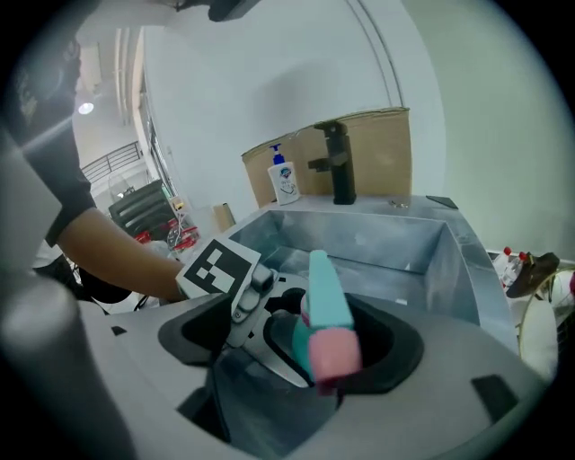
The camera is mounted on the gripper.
Looking at this photo, what's the depth of the black faucet located at x=333, y=162? Give it in millimetres. Answer in JSON.

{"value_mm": 187}

Farther one, the spot at x=171, y=257 or the soap bottle located at x=282, y=175? Answer in JSON.

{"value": "spot at x=171, y=257"}

Is the spot at x=314, y=198 more remote from the camera than the spot at x=245, y=287? Answer in JSON.

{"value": true}

